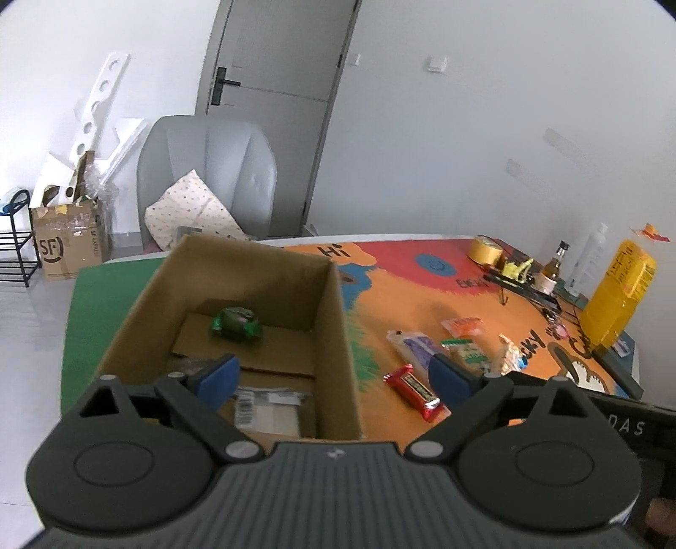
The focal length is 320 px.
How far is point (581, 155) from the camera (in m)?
0.74
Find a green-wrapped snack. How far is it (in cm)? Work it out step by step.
Position in the image: (237, 323)
Edge pixels: (213, 318), (262, 329)
Size in the image = sqrt((262 - 213)^2 + (329 - 318)^2) = 50 px
True size: about 5.0 cm
Distance = focal length * true size / size in the image = 320 * 5.0 / 50 = 32.0 cm
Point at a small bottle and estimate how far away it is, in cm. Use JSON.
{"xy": [555, 263], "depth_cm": 62.2}
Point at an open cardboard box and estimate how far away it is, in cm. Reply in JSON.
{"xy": [262, 275], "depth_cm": 31.7}
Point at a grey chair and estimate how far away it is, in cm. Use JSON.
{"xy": [207, 178], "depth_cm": 96.5}
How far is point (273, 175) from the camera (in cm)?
99.7
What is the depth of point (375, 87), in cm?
151.3
